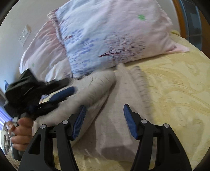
<question>The spot at pixel <131, 95> and the spot at pixel <142, 71>: how much farther off is the second one in centimeters? A rough figure will do.</question>
<answer>My estimate is 6 cm.</answer>
<question>What's the distance to the spot at pixel <134, 98> from the camera position in centimeters? A rough figure will do.</question>
<answer>Around 14 cm.</answer>
<question>How far off is the spot at pixel <64, 77> from whoever took this picture in centimeters? A rough figure will do.</question>
<answer>Estimated at 33 cm.</answer>
